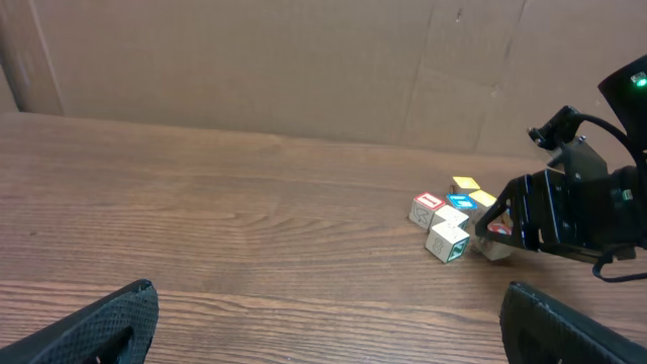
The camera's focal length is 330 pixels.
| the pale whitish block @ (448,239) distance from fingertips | 28.7 centimetres. |
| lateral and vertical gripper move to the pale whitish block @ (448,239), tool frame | 13.1 centimetres right; 13.5 centimetres down. |
